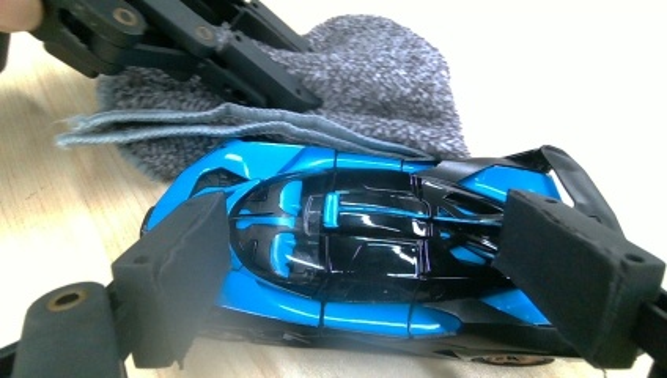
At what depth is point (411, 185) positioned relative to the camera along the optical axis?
0.364ft

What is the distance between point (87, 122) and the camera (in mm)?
121

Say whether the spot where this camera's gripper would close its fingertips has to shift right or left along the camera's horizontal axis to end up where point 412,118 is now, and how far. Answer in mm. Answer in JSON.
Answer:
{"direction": "right", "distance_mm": 22}

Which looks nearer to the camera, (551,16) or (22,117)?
(22,117)

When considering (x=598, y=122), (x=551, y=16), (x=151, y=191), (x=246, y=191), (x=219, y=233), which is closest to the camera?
(x=219, y=233)

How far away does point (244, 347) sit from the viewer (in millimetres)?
109

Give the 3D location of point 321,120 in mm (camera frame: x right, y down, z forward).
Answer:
(-4, -24, 123)

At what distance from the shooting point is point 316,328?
0.305 ft

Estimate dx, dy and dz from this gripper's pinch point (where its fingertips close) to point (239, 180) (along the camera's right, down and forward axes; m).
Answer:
(-0.041, -0.009, 0.005)

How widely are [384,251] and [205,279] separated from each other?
47mm

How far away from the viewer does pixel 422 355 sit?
4.17 inches

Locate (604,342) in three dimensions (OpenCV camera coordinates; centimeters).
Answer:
(4.6, 2.6, 5.7)

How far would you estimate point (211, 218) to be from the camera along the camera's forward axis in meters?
0.08

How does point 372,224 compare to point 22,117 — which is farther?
point 22,117

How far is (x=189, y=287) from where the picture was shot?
0.07 m

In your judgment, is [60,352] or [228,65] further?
[228,65]

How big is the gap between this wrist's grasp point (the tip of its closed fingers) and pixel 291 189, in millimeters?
23

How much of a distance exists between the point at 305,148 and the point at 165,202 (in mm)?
49

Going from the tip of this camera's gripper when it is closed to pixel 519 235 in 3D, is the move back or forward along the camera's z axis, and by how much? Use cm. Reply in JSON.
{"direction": "back", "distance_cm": 3.4}

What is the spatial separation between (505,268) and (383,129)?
64mm

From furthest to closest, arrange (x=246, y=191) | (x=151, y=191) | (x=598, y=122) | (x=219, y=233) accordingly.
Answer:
(x=598, y=122), (x=151, y=191), (x=246, y=191), (x=219, y=233)

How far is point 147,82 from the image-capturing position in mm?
123

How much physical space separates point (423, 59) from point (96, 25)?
108mm

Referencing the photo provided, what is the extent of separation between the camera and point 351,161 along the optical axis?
122mm

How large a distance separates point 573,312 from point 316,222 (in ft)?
0.21

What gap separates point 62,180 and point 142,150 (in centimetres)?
4.2

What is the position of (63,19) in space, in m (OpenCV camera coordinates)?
(-0.069, -0.043, 0.087)
